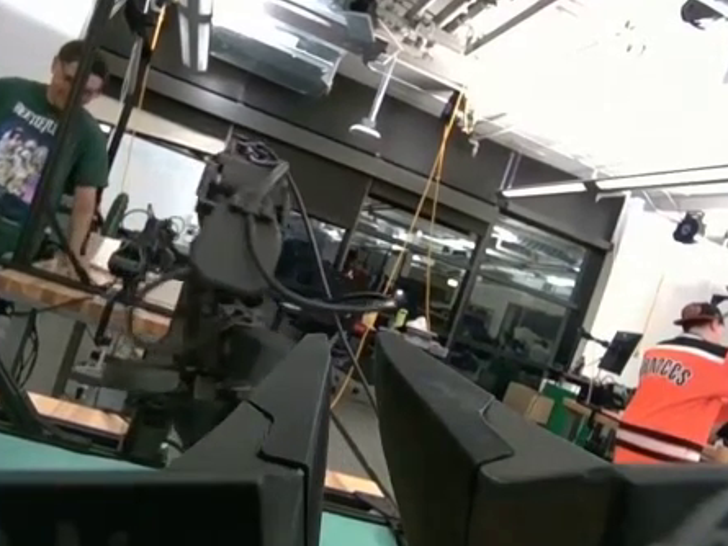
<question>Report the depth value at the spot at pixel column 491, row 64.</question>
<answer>approximately 364 cm</answer>
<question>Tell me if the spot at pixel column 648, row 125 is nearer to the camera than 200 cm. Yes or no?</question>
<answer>no</answer>
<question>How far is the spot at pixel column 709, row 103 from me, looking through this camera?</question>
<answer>approximately 327 cm</answer>
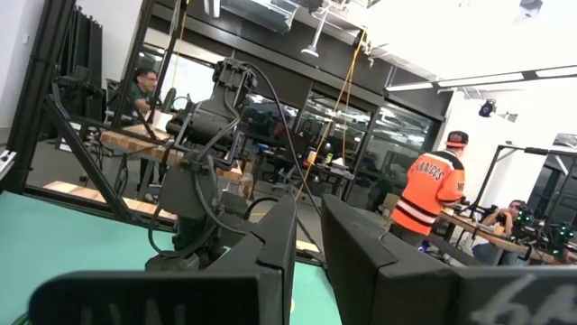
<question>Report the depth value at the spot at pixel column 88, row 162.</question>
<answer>approximately 60 cm</answer>
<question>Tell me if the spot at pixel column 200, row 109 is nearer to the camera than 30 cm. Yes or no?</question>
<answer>no</answer>
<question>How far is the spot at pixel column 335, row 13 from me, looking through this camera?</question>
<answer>approximately 360 cm</answer>
